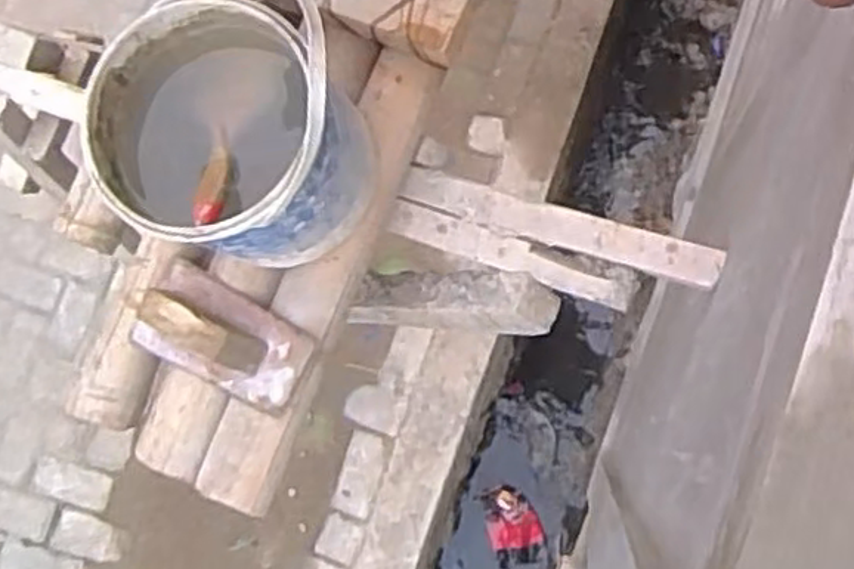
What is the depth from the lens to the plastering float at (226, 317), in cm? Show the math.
Opposite edges: (145, 294), (297, 387)
Physical size across the line of sight: about 15.6 cm
Size in the image = sqrt((297 - 145)^2 + (387 - 294)^2) = 178 px
Focal length: about 960 px
Distance = focal length * physical size / size in the image = 960 * 15.6 / 178 = 84.1 cm
